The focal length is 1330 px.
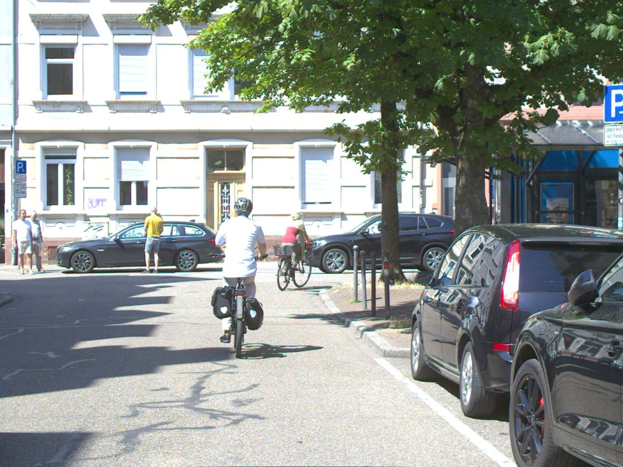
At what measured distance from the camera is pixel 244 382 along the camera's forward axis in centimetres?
1306

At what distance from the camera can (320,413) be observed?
1100cm

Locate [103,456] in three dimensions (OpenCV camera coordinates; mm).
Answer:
(-1377, 1470, 8831)

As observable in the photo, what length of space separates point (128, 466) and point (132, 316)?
13.5 m

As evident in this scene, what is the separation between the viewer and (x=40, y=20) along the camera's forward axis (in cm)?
4301

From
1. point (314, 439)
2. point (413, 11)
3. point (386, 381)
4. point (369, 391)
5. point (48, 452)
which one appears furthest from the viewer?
point (413, 11)

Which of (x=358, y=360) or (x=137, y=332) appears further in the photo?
(x=137, y=332)

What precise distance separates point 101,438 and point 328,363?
5769mm

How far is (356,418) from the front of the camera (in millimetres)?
10762

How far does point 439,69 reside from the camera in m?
17.8

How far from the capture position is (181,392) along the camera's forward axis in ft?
40.3

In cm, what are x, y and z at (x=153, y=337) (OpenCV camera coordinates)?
(-213, 139, 1799)

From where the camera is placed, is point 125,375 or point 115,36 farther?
point 115,36

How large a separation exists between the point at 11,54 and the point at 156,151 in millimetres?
5569

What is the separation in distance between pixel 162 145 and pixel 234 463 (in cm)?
3539

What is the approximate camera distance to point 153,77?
43.5m

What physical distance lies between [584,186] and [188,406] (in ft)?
49.3

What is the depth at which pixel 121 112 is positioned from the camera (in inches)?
1703

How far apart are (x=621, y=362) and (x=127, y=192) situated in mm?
37514

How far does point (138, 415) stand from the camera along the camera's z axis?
423 inches

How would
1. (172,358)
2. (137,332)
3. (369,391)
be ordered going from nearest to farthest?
(369,391) < (172,358) < (137,332)

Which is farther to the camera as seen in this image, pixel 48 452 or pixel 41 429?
pixel 41 429

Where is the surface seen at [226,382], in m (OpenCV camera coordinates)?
(-0.83, 1.44, 13.00)
